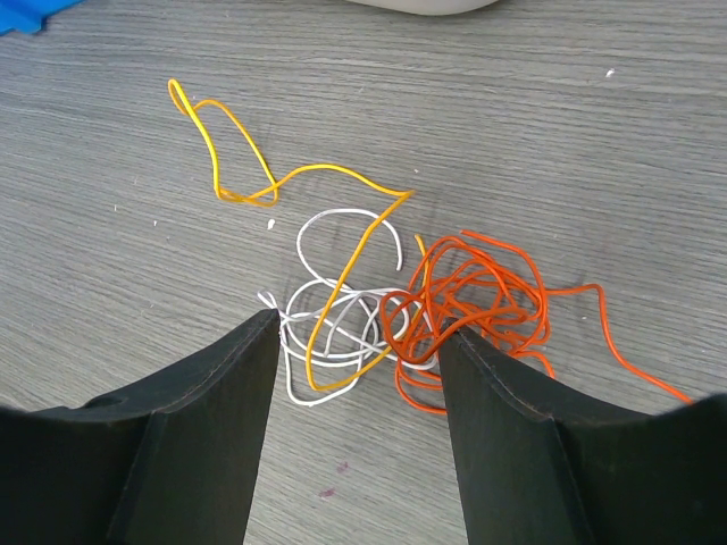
(1) I want to know the distance between the gripper fingertips and the blue bin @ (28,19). A rough figure will do. Say it as you would aloud.
Solution: thirty-three centimetres
